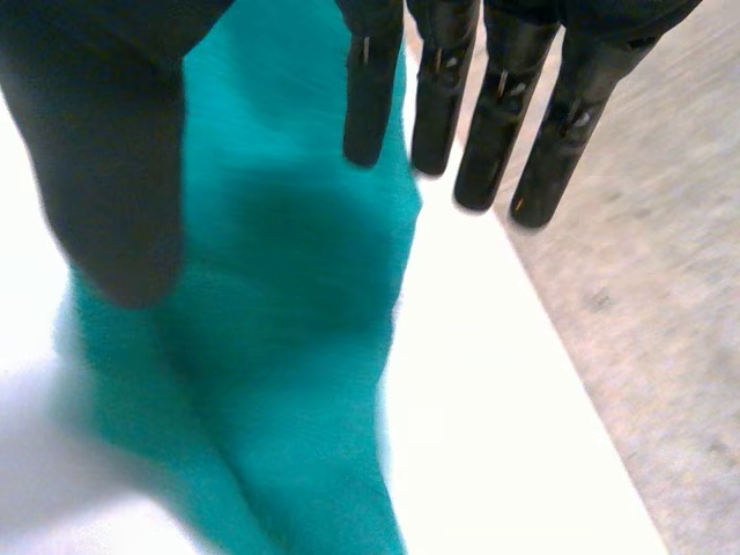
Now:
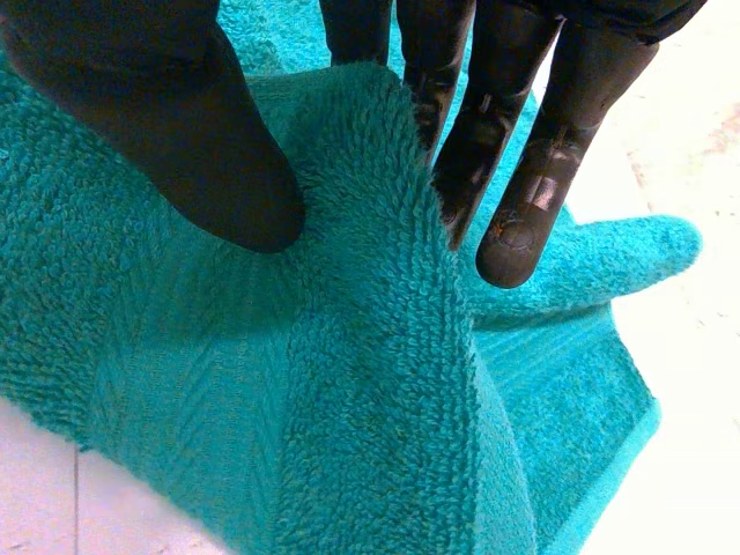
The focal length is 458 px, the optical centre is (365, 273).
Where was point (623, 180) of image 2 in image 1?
[487, 220]
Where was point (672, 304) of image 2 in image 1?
[532, 310]
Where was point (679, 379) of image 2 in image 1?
[542, 365]
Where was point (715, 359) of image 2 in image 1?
[566, 346]
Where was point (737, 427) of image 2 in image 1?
[585, 393]
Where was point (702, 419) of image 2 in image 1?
[561, 391]
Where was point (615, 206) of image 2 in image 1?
[483, 241]
